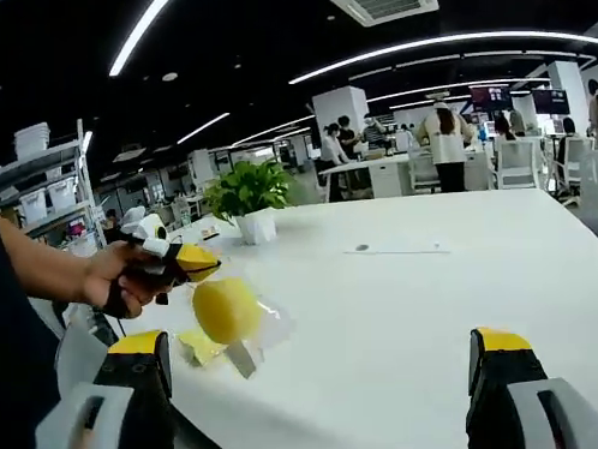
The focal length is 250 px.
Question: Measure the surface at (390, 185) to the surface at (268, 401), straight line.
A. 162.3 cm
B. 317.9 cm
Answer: B

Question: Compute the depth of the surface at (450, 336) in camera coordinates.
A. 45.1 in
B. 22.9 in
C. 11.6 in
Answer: C

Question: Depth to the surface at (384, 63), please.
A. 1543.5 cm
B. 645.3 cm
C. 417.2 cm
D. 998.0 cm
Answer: C

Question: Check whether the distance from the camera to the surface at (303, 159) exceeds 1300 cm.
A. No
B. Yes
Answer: A

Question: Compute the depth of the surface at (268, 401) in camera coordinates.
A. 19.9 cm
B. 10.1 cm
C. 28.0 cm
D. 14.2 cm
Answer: C

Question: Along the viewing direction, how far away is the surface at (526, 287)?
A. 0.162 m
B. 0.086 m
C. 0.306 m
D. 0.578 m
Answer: C

